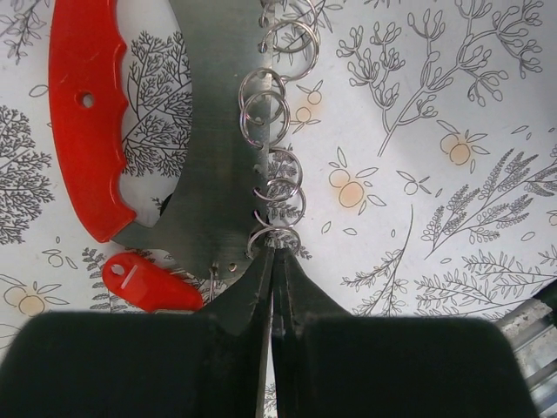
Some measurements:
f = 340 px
Tell me how far into the scene the surface at column 141, row 301 sits, measured from the camera.
0.155 m.

Work out how far the surface at column 373, row 108 is from the camera's viewpoint.
0.156 m.

Is the surface at column 145, row 44 at a shallower depth than the surface at column 519, row 158? Return a boolean.
True

How far away does the red curved handle @ column 83, row 131 sit from the point where this was shot?
0.137 m.

Let me know the depth of the grey metal plate @ column 213, row 174.
0.150 m.

Quick check: how far is the grey metal plate @ column 213, row 174 from the red curved handle @ column 83, row 131?
0.055 m.

